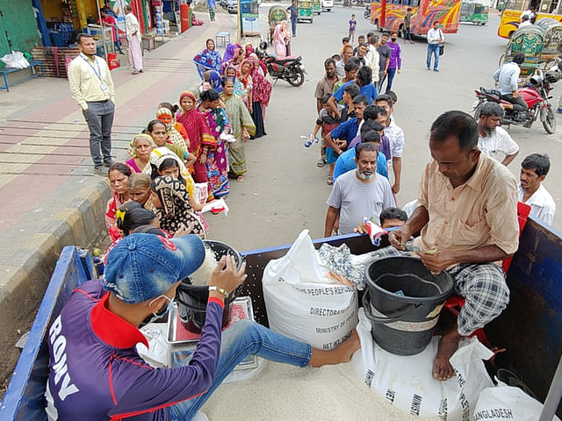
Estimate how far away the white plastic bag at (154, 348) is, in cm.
238.7
